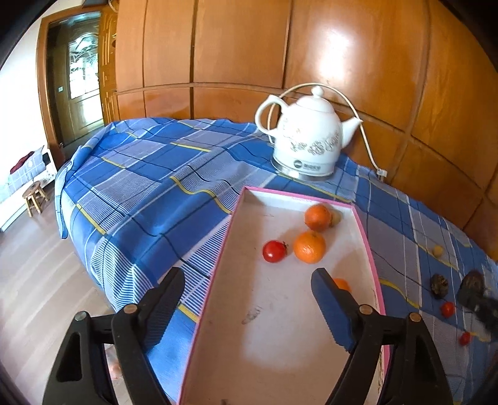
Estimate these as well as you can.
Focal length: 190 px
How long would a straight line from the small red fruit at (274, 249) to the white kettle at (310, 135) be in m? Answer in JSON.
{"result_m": 0.239}
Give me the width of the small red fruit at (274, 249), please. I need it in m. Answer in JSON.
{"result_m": 0.029}
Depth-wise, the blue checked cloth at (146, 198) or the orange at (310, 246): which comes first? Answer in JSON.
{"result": "orange"}
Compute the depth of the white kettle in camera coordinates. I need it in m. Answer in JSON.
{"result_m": 0.327}
